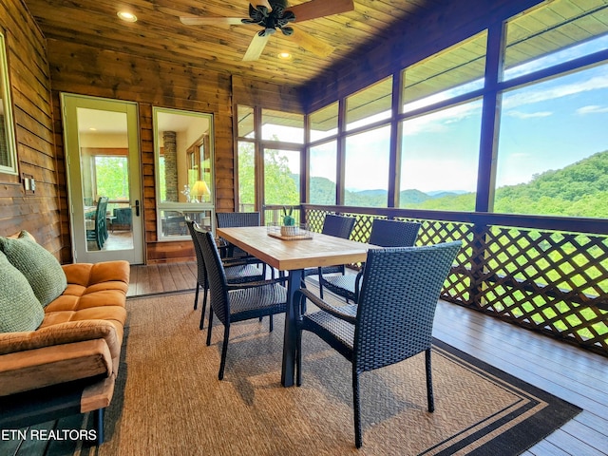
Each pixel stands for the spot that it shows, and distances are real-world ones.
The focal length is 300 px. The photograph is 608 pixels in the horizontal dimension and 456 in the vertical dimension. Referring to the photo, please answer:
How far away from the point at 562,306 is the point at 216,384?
2.78 meters

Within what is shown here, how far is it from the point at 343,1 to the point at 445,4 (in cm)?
166

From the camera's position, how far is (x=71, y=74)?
402 cm

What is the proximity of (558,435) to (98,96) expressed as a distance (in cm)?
568

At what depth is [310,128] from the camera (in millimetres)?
5766

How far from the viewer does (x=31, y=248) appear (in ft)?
6.21

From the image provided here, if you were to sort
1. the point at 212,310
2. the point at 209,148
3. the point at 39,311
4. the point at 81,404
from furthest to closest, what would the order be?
the point at 209,148 > the point at 212,310 > the point at 39,311 > the point at 81,404

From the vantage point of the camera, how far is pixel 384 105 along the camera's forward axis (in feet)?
15.5

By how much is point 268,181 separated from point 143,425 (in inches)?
179

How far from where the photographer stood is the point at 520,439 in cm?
135

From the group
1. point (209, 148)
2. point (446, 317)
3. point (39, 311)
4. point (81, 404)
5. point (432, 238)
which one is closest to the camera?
point (81, 404)

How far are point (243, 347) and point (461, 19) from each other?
3.73 metres

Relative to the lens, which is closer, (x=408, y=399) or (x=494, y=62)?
(x=408, y=399)

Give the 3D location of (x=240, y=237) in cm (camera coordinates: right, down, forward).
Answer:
(-53, 8, 250)

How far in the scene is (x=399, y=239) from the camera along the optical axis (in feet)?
8.23

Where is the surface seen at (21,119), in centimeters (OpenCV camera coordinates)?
(-261, -100, 275)

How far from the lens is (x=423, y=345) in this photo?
1500 mm

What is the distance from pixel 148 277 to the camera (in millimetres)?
3939

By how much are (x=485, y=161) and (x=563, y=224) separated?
0.90 meters

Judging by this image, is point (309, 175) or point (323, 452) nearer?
point (323, 452)

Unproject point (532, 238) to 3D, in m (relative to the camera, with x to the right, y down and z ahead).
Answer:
(1.93, 0.09, 2.52)

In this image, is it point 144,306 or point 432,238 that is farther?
point 432,238

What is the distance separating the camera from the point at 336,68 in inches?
188
